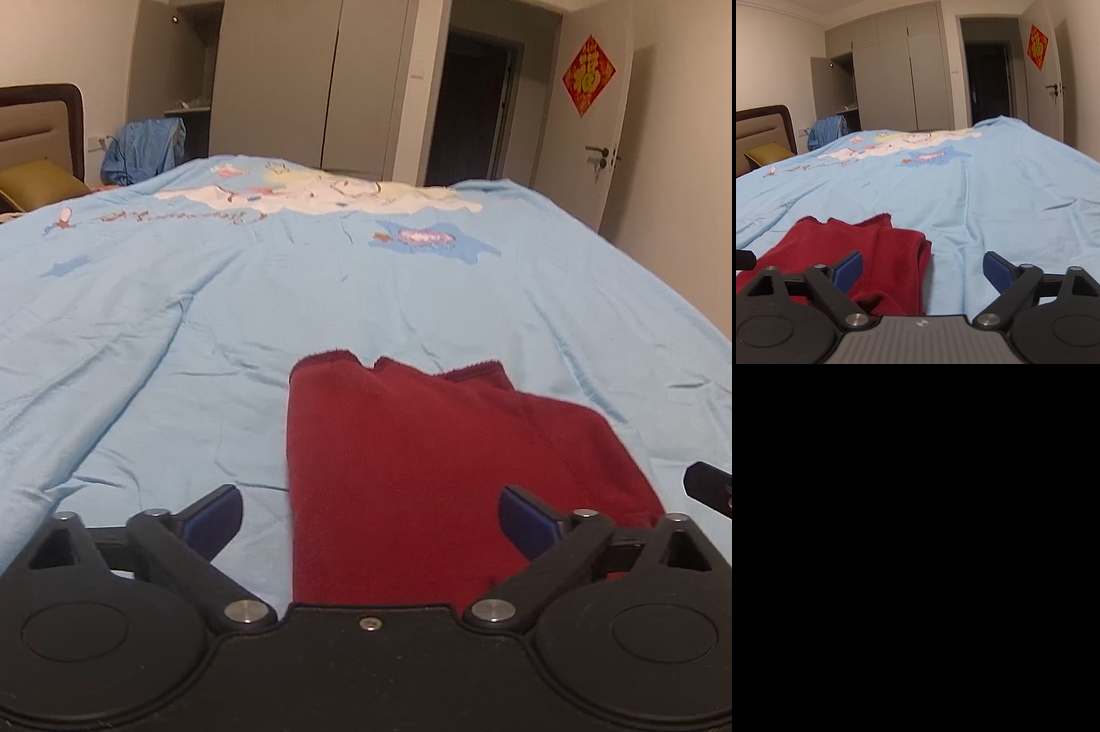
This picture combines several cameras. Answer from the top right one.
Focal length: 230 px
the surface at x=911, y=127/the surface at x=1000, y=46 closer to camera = The surface at x=911, y=127
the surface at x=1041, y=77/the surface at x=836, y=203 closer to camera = The surface at x=836, y=203
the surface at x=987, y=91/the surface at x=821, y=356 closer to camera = The surface at x=821, y=356
